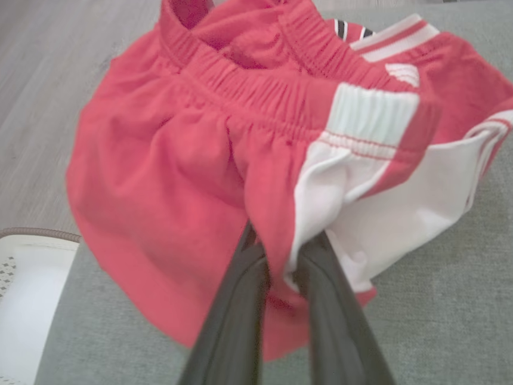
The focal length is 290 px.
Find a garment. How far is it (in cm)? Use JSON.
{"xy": [257, 121], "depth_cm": 10.5}
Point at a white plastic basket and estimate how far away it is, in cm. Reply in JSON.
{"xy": [42, 248], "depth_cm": 45.0}
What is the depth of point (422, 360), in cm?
13.0
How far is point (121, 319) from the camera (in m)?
0.174
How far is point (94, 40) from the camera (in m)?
0.944
